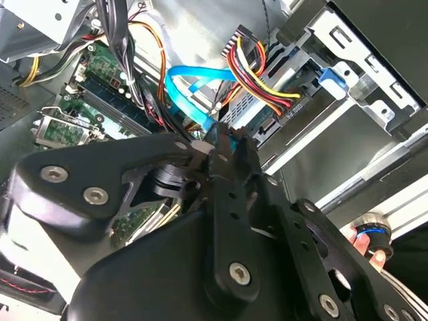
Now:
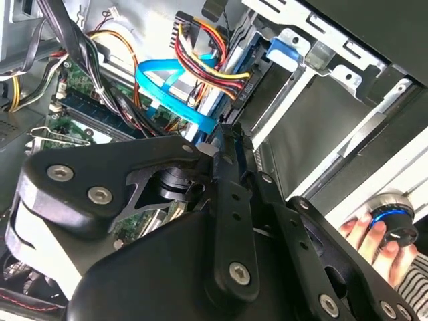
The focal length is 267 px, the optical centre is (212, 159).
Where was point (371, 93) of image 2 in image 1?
[402, 129]
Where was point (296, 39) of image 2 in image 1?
[348, 71]
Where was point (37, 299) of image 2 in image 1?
[27, 281]
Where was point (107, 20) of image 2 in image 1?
[141, 11]
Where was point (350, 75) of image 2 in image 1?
[385, 110]
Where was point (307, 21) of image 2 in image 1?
[365, 60]
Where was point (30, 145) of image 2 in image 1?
[38, 123]
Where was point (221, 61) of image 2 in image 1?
[258, 74]
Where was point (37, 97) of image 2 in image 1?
[52, 75]
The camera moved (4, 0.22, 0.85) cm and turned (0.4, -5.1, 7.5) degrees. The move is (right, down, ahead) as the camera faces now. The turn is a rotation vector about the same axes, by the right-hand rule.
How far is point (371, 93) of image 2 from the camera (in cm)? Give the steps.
In image 1: (402, 129)
Lens distortion: small
Corrected for the turn = (402, 129) rotated by (-0.4, 5.1, -7.5) degrees = (434, 101)
Parallax in x = 434 − 371 = 63 px
Pixels from centre = 434 − 212 = 222 px
Depth = (focal length × move right − pixels from centre × move ahead) / parallax = (267 × 4 − 222 × 0.85) / 63 = (1068 − 188.7) / 63 = 879.3 / 63 = 14.0 cm
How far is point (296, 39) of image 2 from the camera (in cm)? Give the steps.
In image 1: (348, 71)
Lens distortion: small
Corrected for the turn = (348, 71) rotated by (-0.4, 5.1, -7.5) degrees = (366, 49)
Parallax in x = 366 − 296 = 70 px
Pixels from centre = 366 − 212 = 154 px
Depth = (focal length × move right − pixels from centre × move ahead) / parallax = (267 × 4 − 154 × 0.85) / 70 = (1068 − 130.9) / 70 = 937.1 / 70 = 13.4 cm
